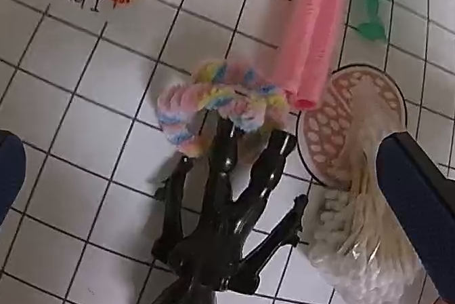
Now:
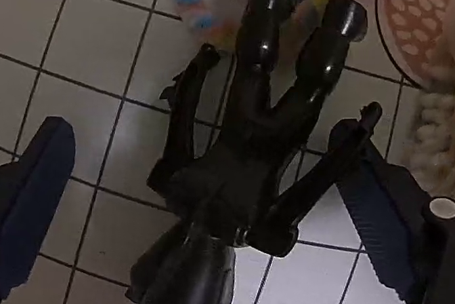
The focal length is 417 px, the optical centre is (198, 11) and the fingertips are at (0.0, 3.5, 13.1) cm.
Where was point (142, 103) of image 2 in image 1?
[126, 186]
